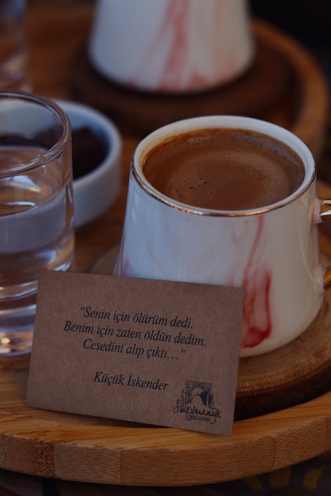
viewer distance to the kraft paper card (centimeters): 42
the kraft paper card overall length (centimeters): 8
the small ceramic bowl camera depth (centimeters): 54
